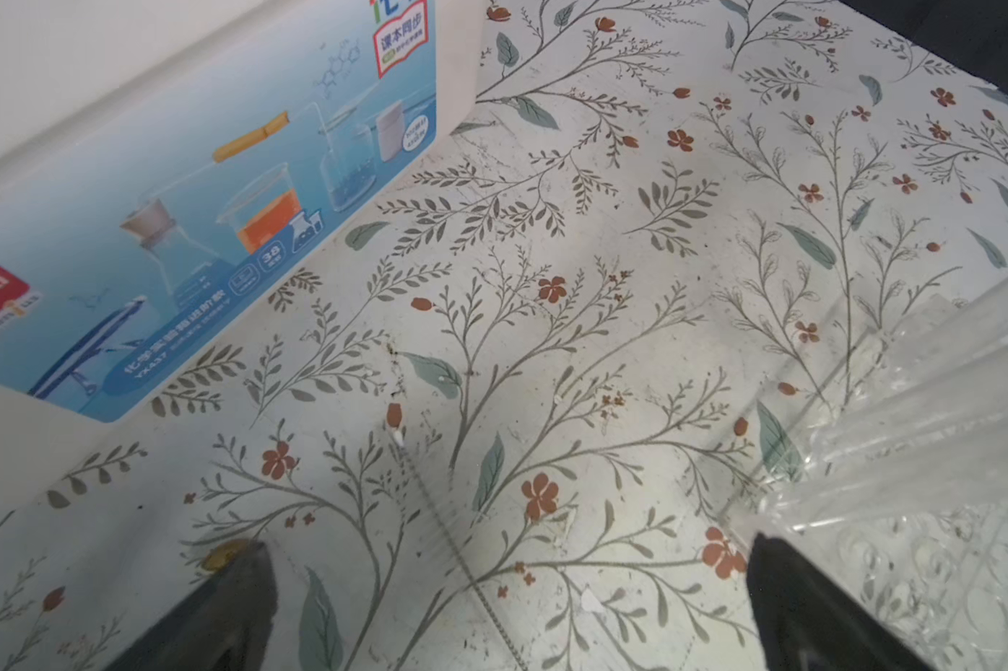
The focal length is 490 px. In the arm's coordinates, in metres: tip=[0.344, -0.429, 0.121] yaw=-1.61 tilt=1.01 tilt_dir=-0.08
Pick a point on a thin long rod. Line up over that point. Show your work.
Thin long rod: at (456, 546)
Going straight down, the gripper lands at: (490, 587)
Gap right in the picture ≈ -0.013 m
Gap up in the picture ≈ 0.013 m
Picture right, in the arm's axes = (cos(yaw), sin(yaw)) = (cos(-1.61), sin(-1.61)) = (-0.039, -0.999)
Picture up, in the arm's axes = (-sin(yaw), cos(yaw)) = (0.999, -0.039)
Move = gap right × picture right + gap up × picture up = -0.013 × (-0.039, -0.999) + 0.013 × (0.999, -0.039) = (0.013, 0.012) m
New position = tip + move = (0.344, -0.429) + (0.013, 0.012) = (0.357, -0.417) m
Length of the move = √(0.013² + 0.012²) = 0.018 m
Already lined up (within 0.02 m)? 0.018 < 0.02, so yes
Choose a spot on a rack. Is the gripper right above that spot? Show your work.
Rack: at (944, 553)
Going straight down, the gripper lands at: (490, 587)
Gap right in the picture ≈ 0.185 m
Gap up in the picture ≈ 0.009 m
Picture right, in the arm's axes = (cos(yaw), sin(yaw)) = (cos(-1.61), sin(-1.61)) = (-0.039, -0.999)
Picture up, in the arm's axes = (-sin(yaw), cos(yaw)) = (0.999, -0.039)
Move = gap right × picture right + gap up × picture up = 0.185 × (-0.039, -0.999) + 0.009 × (0.999, -0.039) = (0.002, -0.185) m
New position = tip + move = (0.344, -0.429) + (0.002, -0.185) = (0.346, -0.614) m
Length of the move = √(0.002² + (-0.185)²) = 0.185 m
Lined up (within 0.02 m)? 0.185 ≥ 0.02, so no
